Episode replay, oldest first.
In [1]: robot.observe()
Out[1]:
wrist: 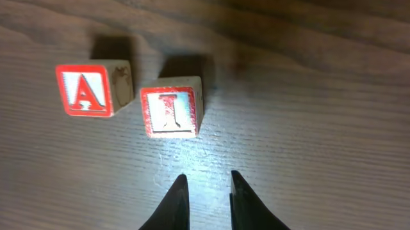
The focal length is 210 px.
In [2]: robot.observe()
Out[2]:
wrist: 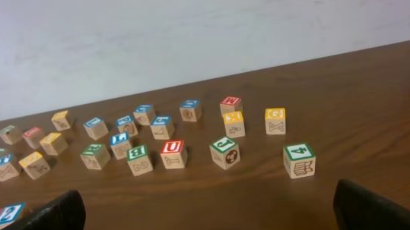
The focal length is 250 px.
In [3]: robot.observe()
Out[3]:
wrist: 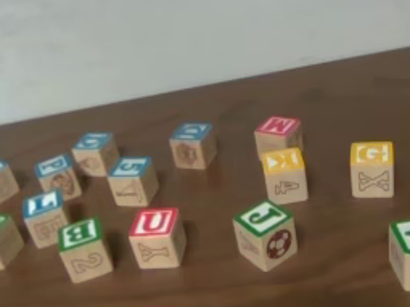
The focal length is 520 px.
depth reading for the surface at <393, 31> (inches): 24
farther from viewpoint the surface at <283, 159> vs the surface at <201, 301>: surface at <283, 159>
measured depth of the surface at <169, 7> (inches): 23
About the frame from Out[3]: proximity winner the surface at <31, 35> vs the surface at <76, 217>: surface at <76, 217>
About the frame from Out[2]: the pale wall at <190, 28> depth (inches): 22
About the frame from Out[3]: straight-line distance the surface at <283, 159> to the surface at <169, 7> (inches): 11
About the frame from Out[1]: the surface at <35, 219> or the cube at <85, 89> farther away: surface at <35, 219>
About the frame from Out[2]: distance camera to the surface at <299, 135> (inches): 15
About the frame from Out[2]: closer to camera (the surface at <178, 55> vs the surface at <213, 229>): surface at <213, 229>
